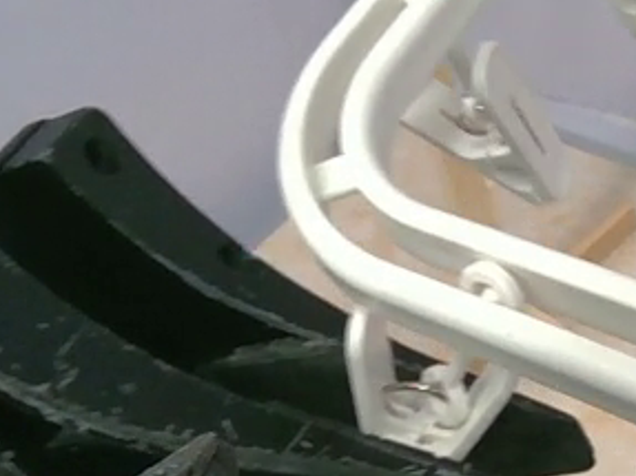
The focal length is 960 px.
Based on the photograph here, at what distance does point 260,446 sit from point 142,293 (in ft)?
0.146

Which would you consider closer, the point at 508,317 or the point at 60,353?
the point at 508,317

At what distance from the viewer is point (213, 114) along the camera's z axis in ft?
2.832

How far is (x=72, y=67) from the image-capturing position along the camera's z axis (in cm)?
77.2

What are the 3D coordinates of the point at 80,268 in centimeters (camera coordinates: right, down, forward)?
(-4.5, 0.7, 19.6)

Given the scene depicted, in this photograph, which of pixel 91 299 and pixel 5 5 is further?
pixel 5 5

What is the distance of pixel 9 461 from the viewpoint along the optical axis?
0.168 meters

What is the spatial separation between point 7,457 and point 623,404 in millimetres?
103

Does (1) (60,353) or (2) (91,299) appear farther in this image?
(2) (91,299)

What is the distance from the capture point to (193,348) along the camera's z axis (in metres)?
0.200

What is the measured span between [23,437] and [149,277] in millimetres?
41

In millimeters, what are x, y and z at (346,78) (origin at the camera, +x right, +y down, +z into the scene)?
(6, -28, 176)

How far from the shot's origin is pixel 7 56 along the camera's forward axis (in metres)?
0.738

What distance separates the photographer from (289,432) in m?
0.171

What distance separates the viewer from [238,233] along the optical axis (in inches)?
36.00

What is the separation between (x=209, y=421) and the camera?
0.169 meters

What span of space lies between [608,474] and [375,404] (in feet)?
1.539
